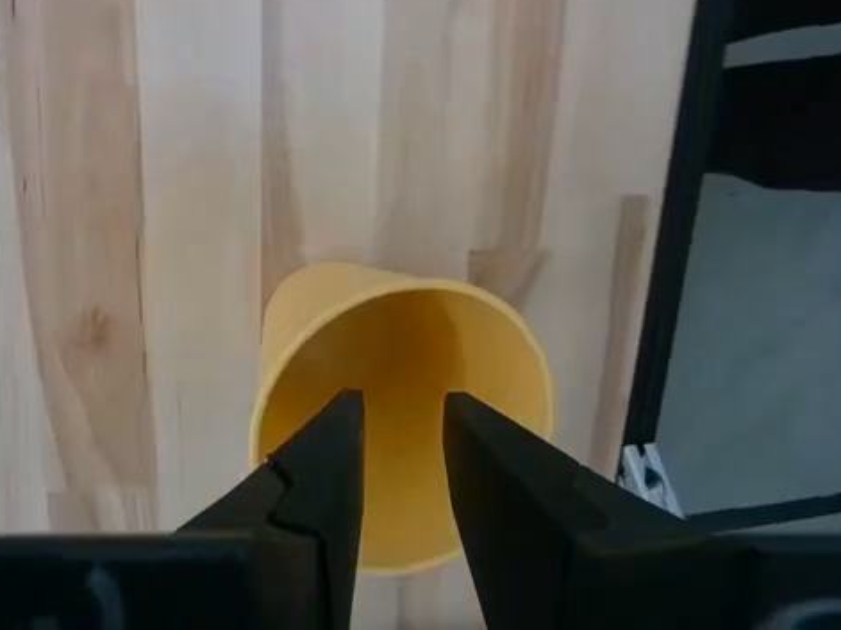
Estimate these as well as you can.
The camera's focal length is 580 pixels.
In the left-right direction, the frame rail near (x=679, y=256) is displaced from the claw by 0.150 meters right.
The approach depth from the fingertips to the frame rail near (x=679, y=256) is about 0.180 meters.
